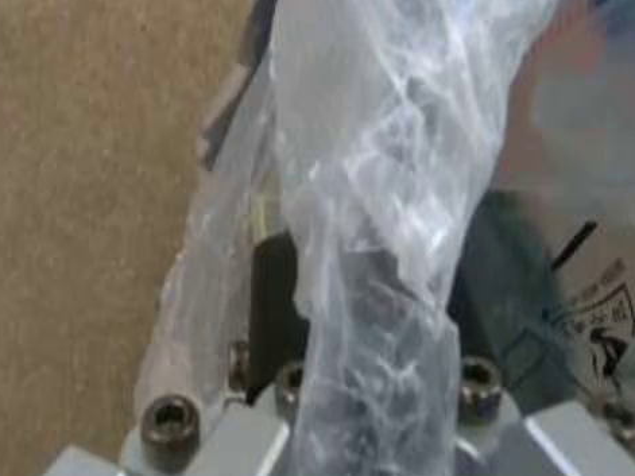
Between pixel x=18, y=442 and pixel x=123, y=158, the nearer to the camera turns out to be pixel x=18, y=442.
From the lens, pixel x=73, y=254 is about forty-one centimetres away.
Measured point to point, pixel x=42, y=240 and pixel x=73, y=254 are two centimetres apart.
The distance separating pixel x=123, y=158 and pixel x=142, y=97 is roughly four centimetres.
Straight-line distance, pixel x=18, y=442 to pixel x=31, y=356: four centimetres.
